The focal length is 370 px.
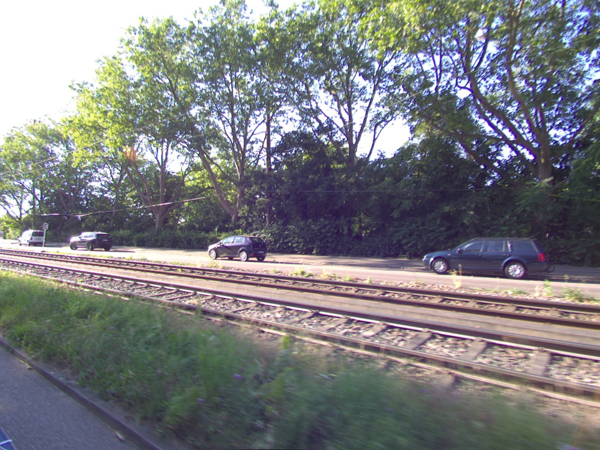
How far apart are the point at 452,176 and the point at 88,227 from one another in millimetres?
41034

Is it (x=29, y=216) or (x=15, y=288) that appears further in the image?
(x=29, y=216)

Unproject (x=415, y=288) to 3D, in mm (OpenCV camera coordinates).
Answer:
(2595, 1411, 8716)

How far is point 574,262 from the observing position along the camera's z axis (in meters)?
17.8

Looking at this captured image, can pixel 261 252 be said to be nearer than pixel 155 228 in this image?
Yes

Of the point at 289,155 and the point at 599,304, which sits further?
the point at 289,155

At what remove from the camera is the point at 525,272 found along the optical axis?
13810 mm

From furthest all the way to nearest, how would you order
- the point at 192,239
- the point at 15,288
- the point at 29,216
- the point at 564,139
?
the point at 29,216 → the point at 192,239 → the point at 564,139 → the point at 15,288

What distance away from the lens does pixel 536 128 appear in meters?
21.9

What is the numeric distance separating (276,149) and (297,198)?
4708 millimetres

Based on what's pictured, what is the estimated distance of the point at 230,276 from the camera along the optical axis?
1217cm

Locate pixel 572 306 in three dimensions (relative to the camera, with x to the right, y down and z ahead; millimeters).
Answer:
(4852, 1418, 7099)

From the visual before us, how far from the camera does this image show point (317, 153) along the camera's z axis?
2587 cm

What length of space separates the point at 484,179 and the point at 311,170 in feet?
34.4

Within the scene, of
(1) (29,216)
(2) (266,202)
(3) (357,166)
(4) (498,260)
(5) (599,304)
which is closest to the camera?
(5) (599,304)

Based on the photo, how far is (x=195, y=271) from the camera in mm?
13272

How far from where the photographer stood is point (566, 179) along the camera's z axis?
63.1ft

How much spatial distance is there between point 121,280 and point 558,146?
22.6 m

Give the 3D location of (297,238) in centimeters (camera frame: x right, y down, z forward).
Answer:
(-19, 89, 2582)

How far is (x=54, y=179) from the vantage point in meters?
47.6

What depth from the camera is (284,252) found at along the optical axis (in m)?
26.9

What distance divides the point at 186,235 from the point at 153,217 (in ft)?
34.0

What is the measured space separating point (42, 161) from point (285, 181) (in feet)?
123
